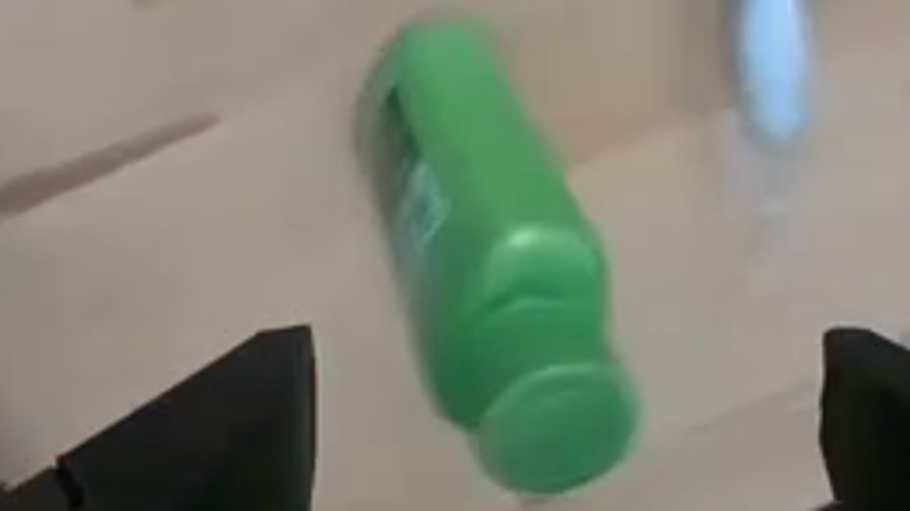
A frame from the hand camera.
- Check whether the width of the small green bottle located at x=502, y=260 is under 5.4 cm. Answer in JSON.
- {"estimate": true}
